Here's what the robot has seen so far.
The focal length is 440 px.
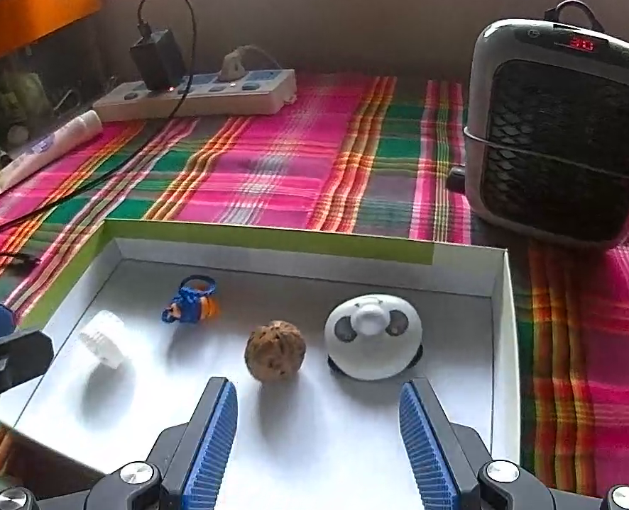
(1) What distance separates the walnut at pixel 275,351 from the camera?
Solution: 181 millimeters
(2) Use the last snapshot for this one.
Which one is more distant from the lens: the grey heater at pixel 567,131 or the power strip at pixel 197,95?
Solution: The power strip
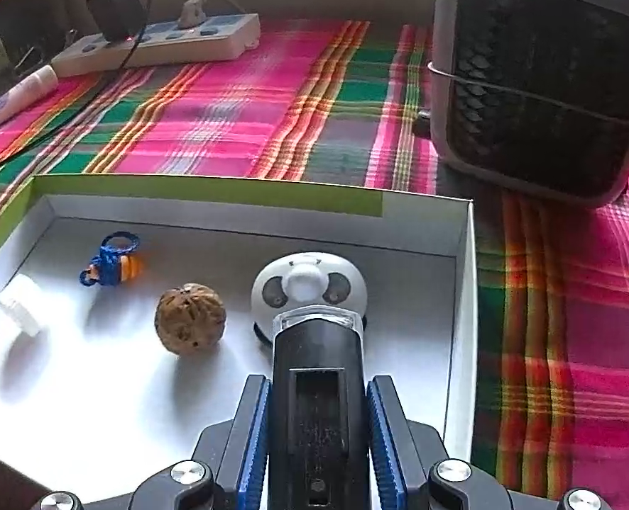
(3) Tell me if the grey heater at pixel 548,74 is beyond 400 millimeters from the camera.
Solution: Nope
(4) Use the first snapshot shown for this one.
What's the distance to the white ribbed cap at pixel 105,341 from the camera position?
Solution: 198 millimeters
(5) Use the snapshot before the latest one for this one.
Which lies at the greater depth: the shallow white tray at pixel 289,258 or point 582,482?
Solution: The shallow white tray at pixel 289,258
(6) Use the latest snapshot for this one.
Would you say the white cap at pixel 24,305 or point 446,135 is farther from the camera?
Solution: Point 446,135
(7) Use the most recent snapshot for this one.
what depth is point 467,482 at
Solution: 72 millimeters
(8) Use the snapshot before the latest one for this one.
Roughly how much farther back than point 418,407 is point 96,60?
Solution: 479 millimeters
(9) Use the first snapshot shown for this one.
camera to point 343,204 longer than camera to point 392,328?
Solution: Yep
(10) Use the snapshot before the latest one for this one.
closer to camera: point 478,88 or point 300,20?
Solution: Point 478,88
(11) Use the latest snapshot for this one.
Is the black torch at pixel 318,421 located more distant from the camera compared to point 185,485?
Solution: Yep
